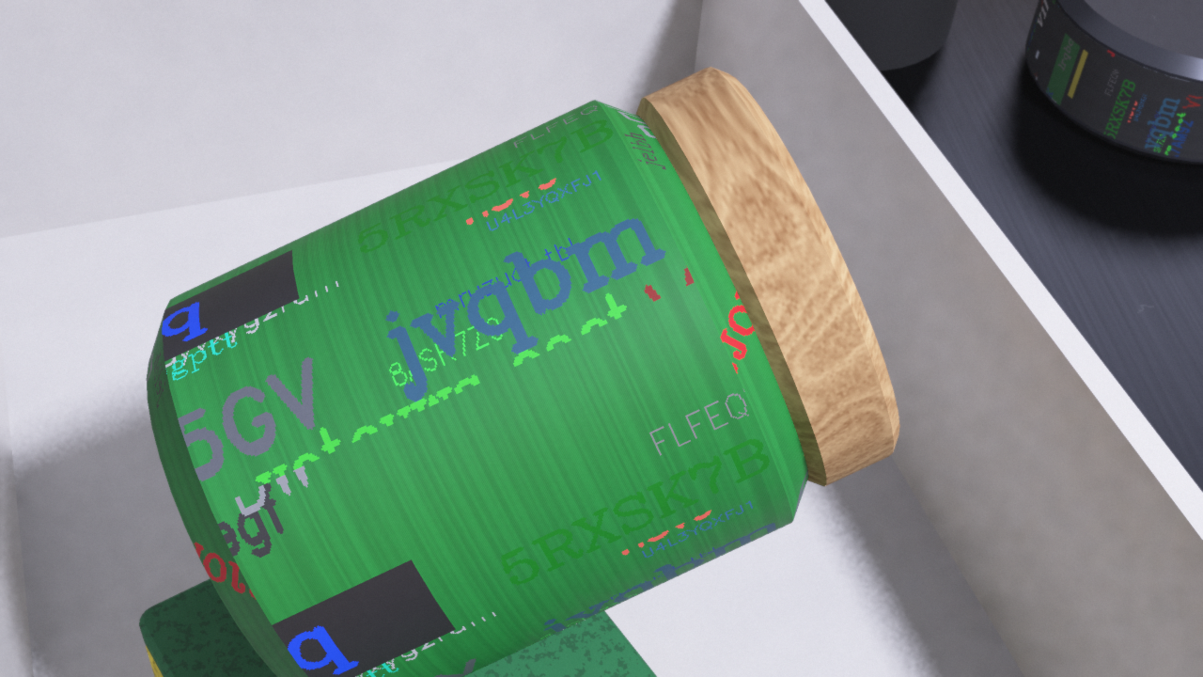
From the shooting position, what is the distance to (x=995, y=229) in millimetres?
288

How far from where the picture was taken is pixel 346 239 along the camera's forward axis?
21.5 cm

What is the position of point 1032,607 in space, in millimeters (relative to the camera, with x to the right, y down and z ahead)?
(85, 53, 294)

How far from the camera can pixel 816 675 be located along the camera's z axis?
30.0 cm

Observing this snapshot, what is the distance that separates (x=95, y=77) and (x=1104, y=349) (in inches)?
10.05

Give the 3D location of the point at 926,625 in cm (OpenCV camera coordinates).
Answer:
(6.8, 6.0, 31.0)

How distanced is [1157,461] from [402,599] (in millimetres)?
130

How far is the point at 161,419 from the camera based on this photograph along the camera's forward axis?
207mm

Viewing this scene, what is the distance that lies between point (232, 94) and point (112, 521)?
0.11 metres

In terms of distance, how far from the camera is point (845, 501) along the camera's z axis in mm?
331

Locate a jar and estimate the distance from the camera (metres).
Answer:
(518, 389), 0.198 metres

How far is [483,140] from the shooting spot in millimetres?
404

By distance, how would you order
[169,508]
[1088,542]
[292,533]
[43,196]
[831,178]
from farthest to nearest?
[43,196], [831,178], [169,508], [1088,542], [292,533]

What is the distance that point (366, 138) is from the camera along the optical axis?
0.39 meters

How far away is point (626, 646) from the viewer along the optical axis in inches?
10.19

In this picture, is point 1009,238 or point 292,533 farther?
point 1009,238

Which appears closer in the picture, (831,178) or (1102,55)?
(831,178)
